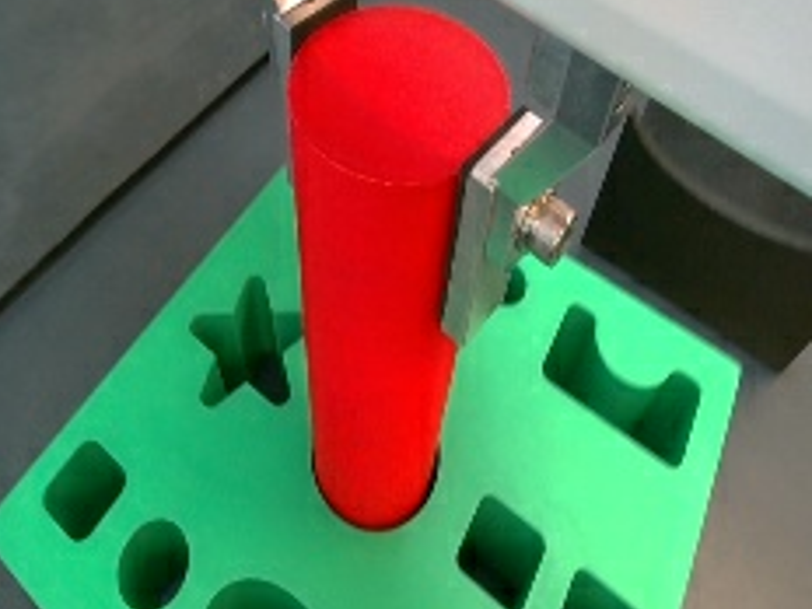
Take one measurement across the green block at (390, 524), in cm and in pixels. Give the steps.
Actual size ≈ 24.5 cm
Opposite edges: (62, 431), (678, 607)
Apparent size = √((678 - 62)² + (607 - 431)²) = 641 px
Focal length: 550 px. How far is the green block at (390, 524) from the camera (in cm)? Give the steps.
Depth = focal length × actual size / apparent size = 550 × 24.5 / 641 = 21.0 cm
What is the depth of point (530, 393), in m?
0.235
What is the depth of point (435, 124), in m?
0.117
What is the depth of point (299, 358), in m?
0.243
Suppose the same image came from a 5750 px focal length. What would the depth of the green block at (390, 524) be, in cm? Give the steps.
Depth = focal length × actual size / apparent size = 5750 × 24.5 / 641 = 219.8 cm
